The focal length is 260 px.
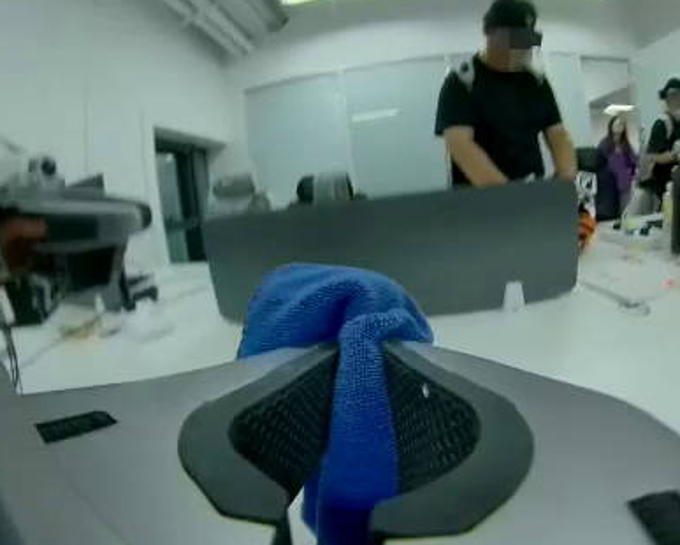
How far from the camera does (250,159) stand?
2.733 m

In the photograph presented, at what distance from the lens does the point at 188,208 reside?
8.501ft

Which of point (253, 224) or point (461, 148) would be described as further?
point (461, 148)

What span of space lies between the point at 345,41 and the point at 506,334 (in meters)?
2.980

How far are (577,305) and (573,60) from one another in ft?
10.643

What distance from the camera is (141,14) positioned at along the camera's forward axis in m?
1.231

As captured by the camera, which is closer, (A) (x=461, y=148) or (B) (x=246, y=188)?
(A) (x=461, y=148)

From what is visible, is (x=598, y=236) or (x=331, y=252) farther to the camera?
(x=598, y=236)

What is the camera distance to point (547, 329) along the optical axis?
0.390 meters

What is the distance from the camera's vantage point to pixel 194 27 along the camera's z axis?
1820mm

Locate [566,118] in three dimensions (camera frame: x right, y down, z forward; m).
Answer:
(2.388, -1.494, 1.900)

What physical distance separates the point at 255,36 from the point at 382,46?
1.481 metres

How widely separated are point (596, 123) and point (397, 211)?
331.5 cm

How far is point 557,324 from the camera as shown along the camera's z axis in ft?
1.285

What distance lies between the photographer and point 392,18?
6.185ft

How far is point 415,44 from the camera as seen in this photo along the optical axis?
1.962 m

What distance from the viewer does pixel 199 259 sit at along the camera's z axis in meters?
2.660

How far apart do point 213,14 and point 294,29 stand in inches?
38.09

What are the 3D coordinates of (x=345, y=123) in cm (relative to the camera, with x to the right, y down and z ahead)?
(4.0, -149.9, 241.3)

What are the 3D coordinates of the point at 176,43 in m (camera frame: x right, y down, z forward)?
(-1.591, -2.012, 1.677)

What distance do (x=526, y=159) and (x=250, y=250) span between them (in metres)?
1.071

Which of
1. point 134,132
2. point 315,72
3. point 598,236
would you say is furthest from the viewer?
point 315,72

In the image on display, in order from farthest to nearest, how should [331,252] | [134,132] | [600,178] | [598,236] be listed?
[134,132]
[600,178]
[598,236]
[331,252]
